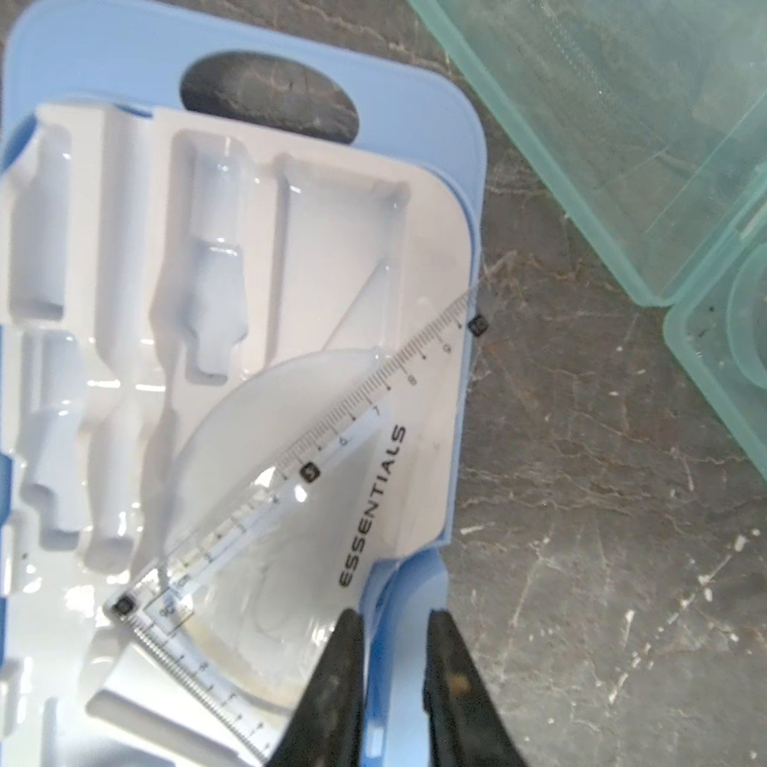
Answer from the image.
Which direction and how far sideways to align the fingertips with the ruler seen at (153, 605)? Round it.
5 centimetres to the left.

